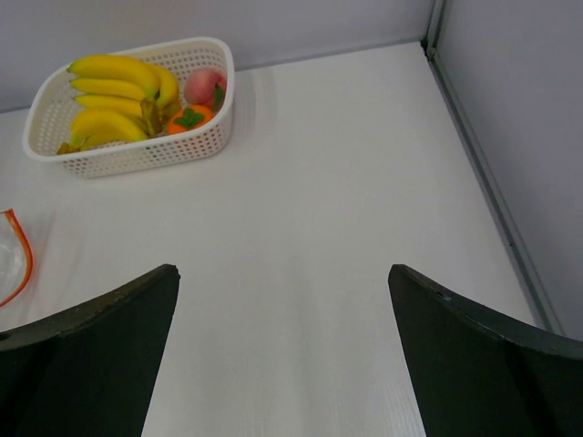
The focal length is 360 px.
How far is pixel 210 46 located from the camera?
2.112 ft

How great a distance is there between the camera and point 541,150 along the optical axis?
1.424 ft

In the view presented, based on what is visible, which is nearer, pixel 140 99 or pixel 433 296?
pixel 433 296

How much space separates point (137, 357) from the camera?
109 millimetres

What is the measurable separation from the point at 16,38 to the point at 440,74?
2.566 ft

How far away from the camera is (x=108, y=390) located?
0.300 feet

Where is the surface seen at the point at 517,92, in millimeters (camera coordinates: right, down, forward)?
(298, -170, 465)

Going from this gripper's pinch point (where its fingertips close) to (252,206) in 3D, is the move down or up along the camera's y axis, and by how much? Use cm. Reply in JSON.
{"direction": "up", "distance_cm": 4.4}

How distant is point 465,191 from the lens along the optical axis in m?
0.521

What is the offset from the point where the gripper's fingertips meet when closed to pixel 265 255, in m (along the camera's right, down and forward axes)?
(-0.033, 0.028, 0.364)

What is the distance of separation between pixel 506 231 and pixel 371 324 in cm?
23.6

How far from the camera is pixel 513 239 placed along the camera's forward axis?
48.3 centimetres

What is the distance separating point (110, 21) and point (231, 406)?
0.664m

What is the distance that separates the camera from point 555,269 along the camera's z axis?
0.437 meters

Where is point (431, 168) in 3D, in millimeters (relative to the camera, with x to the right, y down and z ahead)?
(215, -81, 547)

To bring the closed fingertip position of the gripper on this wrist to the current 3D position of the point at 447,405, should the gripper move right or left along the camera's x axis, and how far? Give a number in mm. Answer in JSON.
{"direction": "right", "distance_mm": 46}

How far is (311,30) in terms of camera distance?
0.683 m

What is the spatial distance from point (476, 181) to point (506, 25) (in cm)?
21.0

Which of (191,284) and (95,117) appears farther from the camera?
(95,117)

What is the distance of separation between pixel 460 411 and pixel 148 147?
0.555 metres

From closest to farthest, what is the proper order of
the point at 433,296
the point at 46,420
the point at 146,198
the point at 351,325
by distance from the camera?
the point at 46,420
the point at 433,296
the point at 351,325
the point at 146,198

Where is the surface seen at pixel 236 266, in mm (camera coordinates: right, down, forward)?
(-79, 64, 511)

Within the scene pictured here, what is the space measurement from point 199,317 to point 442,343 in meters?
0.428

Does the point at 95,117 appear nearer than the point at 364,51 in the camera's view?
Yes

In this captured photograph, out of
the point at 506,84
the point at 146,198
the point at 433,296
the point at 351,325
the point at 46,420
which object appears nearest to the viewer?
the point at 46,420

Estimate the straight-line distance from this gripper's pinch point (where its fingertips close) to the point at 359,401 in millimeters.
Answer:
331

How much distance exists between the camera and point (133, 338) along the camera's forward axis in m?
0.105
